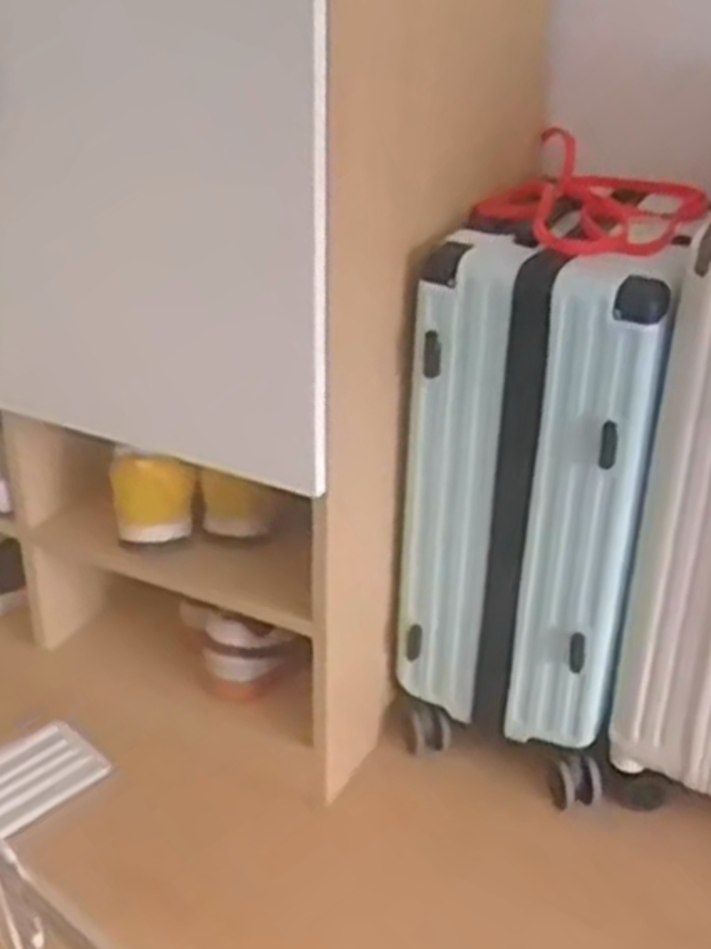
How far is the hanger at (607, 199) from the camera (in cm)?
126.0
